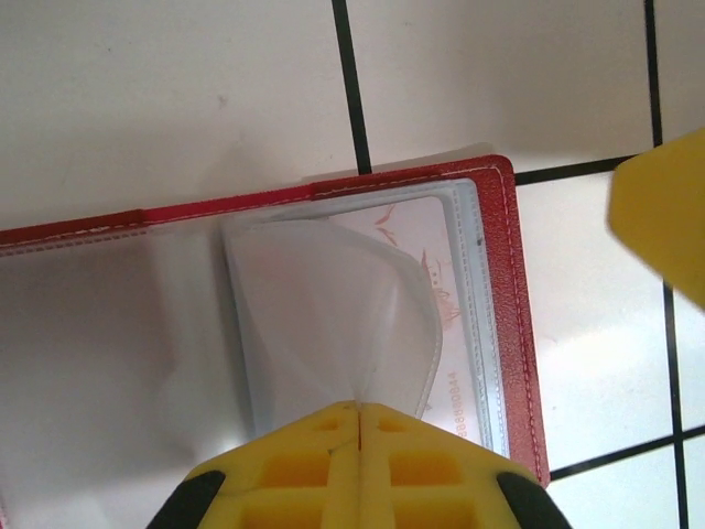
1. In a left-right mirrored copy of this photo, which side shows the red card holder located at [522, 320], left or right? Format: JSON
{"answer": "left"}
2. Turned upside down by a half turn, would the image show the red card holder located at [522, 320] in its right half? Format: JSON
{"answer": "no"}
